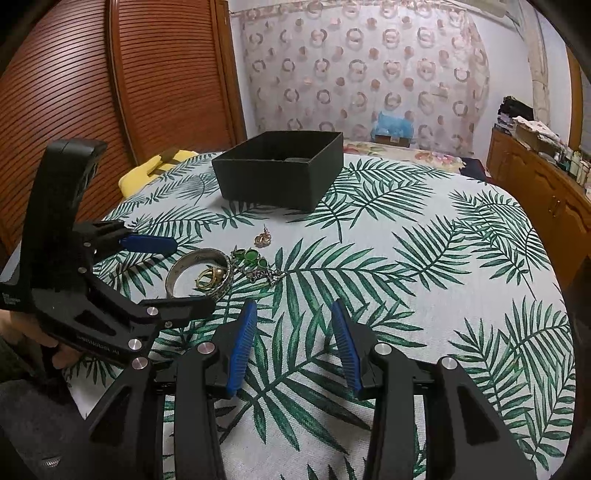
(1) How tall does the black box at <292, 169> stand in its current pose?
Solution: 5.6 cm
